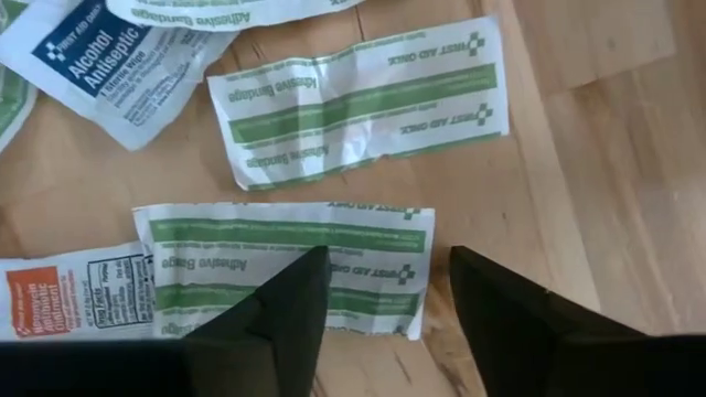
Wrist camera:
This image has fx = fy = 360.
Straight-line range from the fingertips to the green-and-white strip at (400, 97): 2 inches.
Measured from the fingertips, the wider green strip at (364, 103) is 2 inches away.
